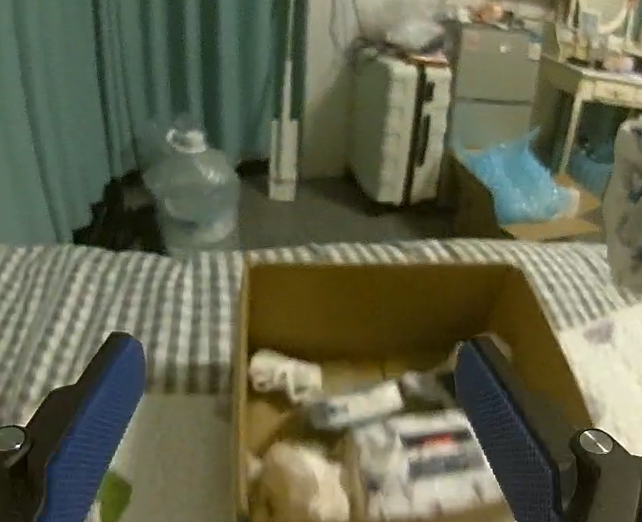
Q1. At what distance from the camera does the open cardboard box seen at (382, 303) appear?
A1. 37 centimeters.

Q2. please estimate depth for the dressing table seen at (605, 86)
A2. 178 centimeters.

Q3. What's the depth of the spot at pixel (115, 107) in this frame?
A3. 189 centimeters.

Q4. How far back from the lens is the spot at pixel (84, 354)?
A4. 38 centimeters.

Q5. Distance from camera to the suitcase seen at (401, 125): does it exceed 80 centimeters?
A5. Yes.

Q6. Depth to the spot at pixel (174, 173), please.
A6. 146 centimeters.

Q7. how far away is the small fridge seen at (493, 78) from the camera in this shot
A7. 173 centimeters.

